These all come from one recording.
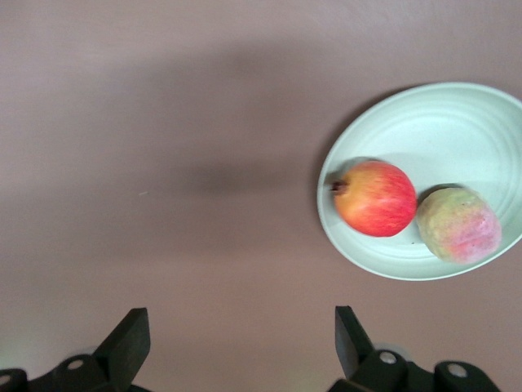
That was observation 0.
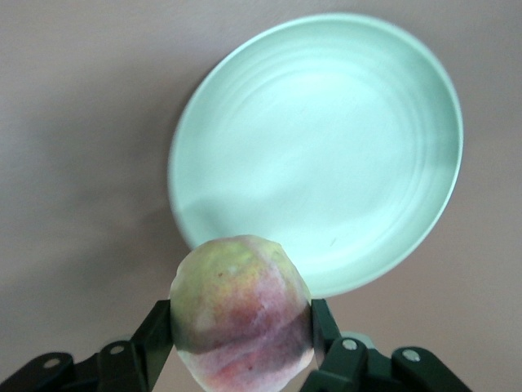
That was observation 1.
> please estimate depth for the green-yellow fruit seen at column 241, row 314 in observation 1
approx. 5.6in
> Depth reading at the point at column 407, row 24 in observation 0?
approx. 11.1in
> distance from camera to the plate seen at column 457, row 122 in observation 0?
approx. 12.3in
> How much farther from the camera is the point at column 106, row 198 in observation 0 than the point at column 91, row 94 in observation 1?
8.0in
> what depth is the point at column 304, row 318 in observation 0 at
approx. 18.4in
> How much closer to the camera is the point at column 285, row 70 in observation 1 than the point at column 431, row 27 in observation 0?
2.2in
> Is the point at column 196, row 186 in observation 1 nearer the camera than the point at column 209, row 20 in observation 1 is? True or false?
false
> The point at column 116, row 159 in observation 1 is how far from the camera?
approx. 9.3in
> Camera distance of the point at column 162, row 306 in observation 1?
approx. 5.8in
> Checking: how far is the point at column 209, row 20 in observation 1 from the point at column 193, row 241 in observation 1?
approx. 6.4in
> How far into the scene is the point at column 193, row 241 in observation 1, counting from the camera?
approx. 10.1in
